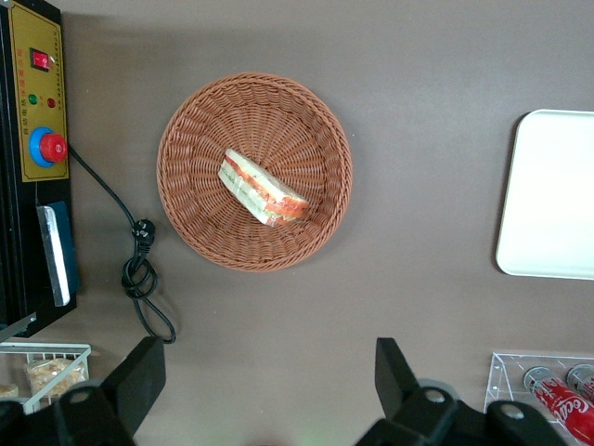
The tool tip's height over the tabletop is 44 cm.
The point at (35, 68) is 7 cm above the tabletop.
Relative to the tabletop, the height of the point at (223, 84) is 5 cm.
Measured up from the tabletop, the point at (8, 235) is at 14 cm.
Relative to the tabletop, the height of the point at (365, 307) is 0 cm.
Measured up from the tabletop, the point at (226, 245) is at 3 cm.
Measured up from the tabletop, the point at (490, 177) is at 0 cm.
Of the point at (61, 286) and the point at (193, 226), the point at (193, 226) is lower.
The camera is 59 cm above the tabletop.
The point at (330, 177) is 3 cm above the tabletop.
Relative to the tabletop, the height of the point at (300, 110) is 3 cm.
